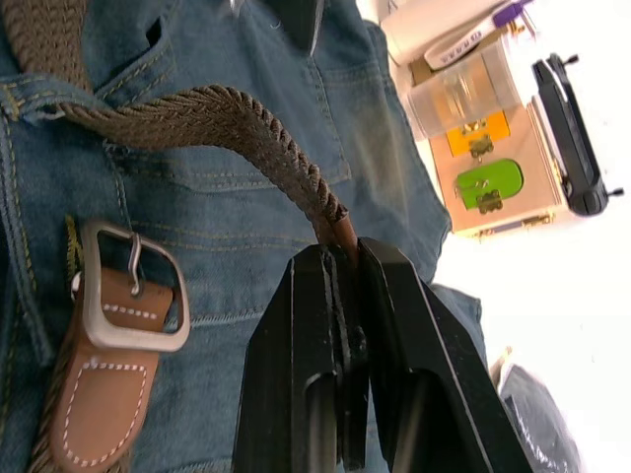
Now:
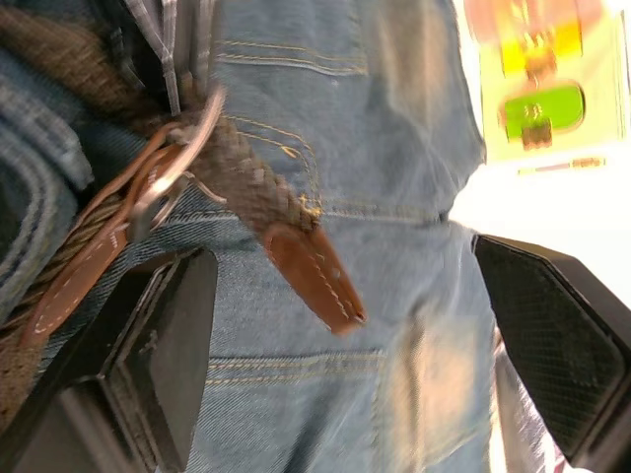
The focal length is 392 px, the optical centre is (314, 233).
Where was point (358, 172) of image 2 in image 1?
hidden
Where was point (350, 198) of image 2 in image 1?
hidden
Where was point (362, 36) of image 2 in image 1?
[343, 150]
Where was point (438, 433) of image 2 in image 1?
out of view
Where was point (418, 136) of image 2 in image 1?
[398, 221]
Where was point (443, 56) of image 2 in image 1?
[402, 149]
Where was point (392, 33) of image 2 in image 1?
[364, 142]
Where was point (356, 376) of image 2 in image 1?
hidden
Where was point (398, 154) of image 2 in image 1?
[385, 239]
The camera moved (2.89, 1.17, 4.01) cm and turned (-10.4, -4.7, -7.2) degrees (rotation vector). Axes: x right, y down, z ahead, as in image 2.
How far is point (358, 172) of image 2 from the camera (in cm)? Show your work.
Same point in image 1: hidden, so can't triangulate
Depth by eye ≈ 25.8 cm
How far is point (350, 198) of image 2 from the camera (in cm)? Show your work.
Same point in image 1: hidden, so can't triangulate
Depth by eye ≈ 25.0 cm
